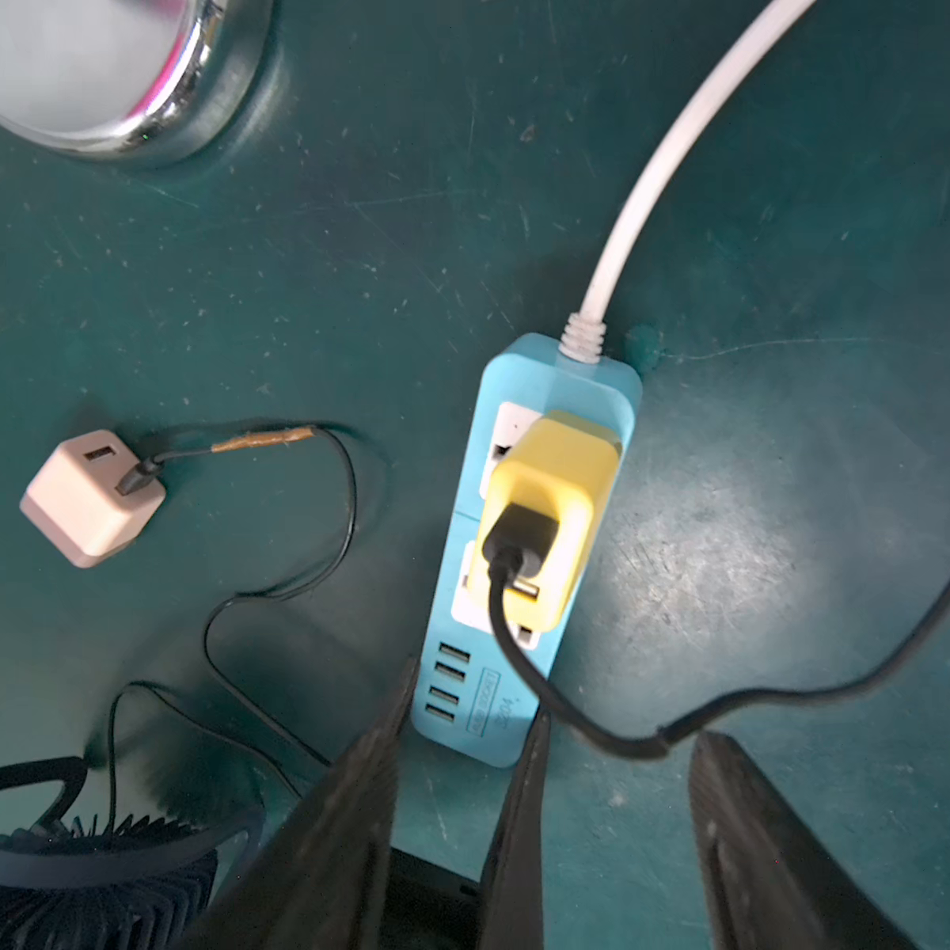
In the camera's view, which way, right or left, should the dark desk fan located at (66, 887) be pushed to move it toward the gripper?
A) right
B) left

A)

If the image were flipped so that left becomes right, which side of the pink adapter located at (89, 498) would the light-blue power strip located at (542, 378) be on, right or left?
A) right
B) left

B)

Is 'go right' good advice for getting the gripper to the dark desk fan located at (66, 887), judging by the camera view?
A) no
B) yes

A)

Cutting away the image from the bottom up, is the dark desk fan located at (66, 887) gone before the pink adapter located at (89, 498)?
A) no
B) yes

B)

If this image loads line by line from the top down, which of the pink adapter located at (89, 498) or the dark desk fan located at (66, 887) appears on screen first?
A) the pink adapter
B) the dark desk fan

A)

From the camera's view, the pink adapter located at (89, 498) is not on which side of the light-blue power strip located at (542, 378): left or right?
A) right
B) left

A)

